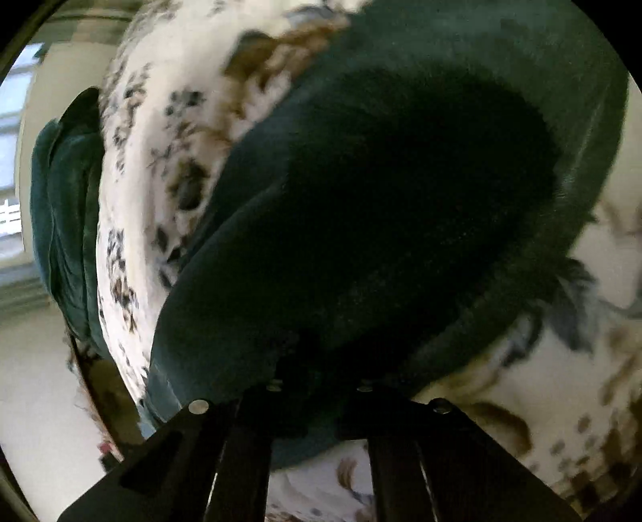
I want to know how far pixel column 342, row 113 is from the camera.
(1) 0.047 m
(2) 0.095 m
2
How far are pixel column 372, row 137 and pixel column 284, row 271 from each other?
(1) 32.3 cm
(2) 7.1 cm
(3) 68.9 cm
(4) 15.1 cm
2
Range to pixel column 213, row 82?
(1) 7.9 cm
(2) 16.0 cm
2
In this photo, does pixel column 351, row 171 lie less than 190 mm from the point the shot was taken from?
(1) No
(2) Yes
2
